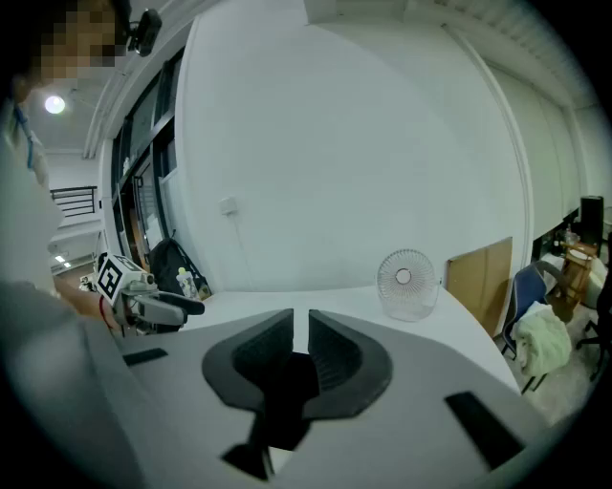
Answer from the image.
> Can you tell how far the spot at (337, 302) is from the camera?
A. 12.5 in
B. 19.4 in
B
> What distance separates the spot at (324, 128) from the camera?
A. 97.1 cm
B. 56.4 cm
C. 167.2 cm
B
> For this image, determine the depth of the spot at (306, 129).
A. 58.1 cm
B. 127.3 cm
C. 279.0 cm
A
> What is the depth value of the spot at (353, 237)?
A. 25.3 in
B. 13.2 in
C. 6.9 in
A
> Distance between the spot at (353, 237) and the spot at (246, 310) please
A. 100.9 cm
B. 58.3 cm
B
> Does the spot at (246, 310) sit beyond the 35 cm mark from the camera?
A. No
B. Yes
B
